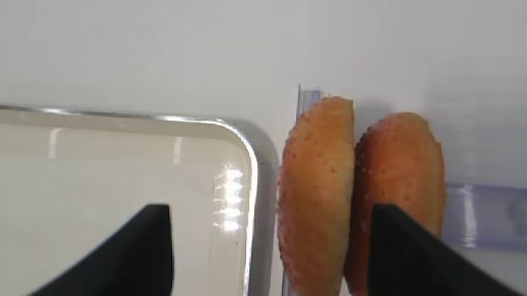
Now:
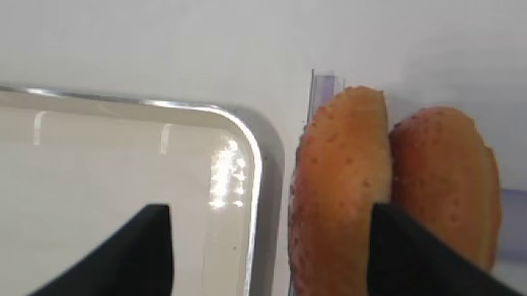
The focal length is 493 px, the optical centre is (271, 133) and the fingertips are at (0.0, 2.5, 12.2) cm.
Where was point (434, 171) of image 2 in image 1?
[392, 162]
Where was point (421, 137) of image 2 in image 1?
[383, 135]
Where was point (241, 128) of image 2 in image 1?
[241, 138]
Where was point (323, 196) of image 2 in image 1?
[301, 182]
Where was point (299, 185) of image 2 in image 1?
[283, 176]
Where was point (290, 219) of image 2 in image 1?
[277, 206]
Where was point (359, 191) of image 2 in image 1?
[327, 176]
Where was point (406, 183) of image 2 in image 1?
[371, 173]
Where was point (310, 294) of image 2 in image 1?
[294, 265]
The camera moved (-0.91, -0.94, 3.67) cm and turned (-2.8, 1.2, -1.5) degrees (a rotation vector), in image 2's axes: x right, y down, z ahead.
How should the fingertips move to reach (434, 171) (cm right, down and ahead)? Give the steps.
Same point in image 1: (392, 162)
Lens distortion: small
With the camera's turn undone = (392, 162) rotated by (2.8, -1.2, 1.5) degrees = (380, 141)
Disparity in x = 380 - 434 = -54 px
Pixels from centre = 380 - 271 = 109 px
Depth = (focal length · move right - pixels from centre · move ahead) / disparity = (493 · (-0.91) - 109 · 3.67) / (-54) = (-448.63 - 400.03) / (-54) = -848.66 / (-54) = 15.7 cm
Right of the camera = (x - centre x) · depth / focal length = (434 - 271) · 15.7 / 493 = 5.2 cm
Down from the camera = (y - centre y) · depth / focal length = (171 - 133) · 15.7 / 493 = 1.2 cm
From the fingertips = (right, down, depth) - fingertips = (5.2, 1.2, 15.7) - (0.0, 2.5, 12.2) = (5.2, -1.3, 3.5) cm
Between the fingers? no
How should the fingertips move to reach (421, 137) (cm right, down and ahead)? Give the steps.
Same point in image 1: (383, 135)
Lens distortion: small
With the camera's turn undone = (383, 135) rotated by (2.8, -1.2, 1.5) degrees = (373, 114)
Disparity in x = 373 - 421 = -48 px
Pixels from centre = 373 - 271 = 102 px
Depth = (focal length · move right - pixels from centre · move ahead) / disparity = (493 · (-0.91) - 102 · 3.67) / (-48) = (-448.63 - 374.34) / (-48) = -822.97 / (-48) = 17.1 cm
Right of the camera = (x - centre x) · depth / focal length = (421 - 271) · 17.1 / 493 = 5.2 cm
Down from the camera = (y - centre y) · depth / focal length = (137 - 133) · 17.1 / 493 = 0.1 cm
From the fingertips = (right, down, depth) - fingertips = (5.2, 0.1, 17.1) - (0.0, 2.5, 12.2) = (5.2, -2.4, 4.9) cm
Between the fingers? no
